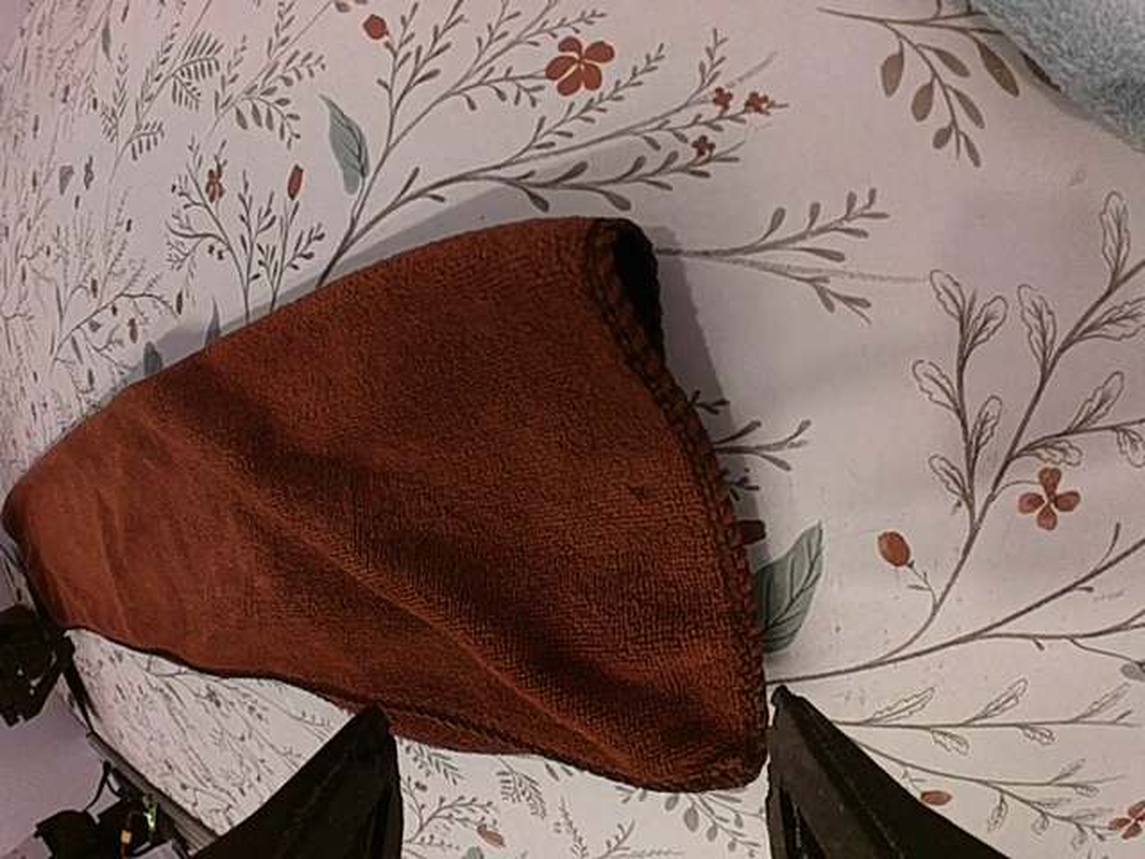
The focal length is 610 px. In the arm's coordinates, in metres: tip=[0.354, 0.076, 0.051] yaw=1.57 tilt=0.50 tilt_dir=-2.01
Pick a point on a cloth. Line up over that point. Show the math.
Cloth: at (448, 469)
Where the gripper would land: (652, 639)
Error right in the picture ≈ -0.053 m
Error up in the picture ≈ 0.030 m
Picture right, in the arm's axes = (cos(yaw), sin(yaw)) = (cos(1.57), sin(1.57)) = (0.001, 1.000)
Picture up, in the arm's axes = (-sin(yaw), cos(yaw)) = (-1.000, 0.001)
Move = error right * picture right + error up * picture up = -0.053 * (0.001, 1.000) + 0.030 * (-1.000, 0.001) = (-0.030, -0.053) m
New position = tip + move = (0.354, 0.076) + (-0.030, -0.053) = (0.324, 0.023) m
Length of the move = sqrt((-0.030)^2 + (-0.053)^2) = 0.061 m
Lined up already (within 0.02 m)? 0.061 >= 0.02, so no
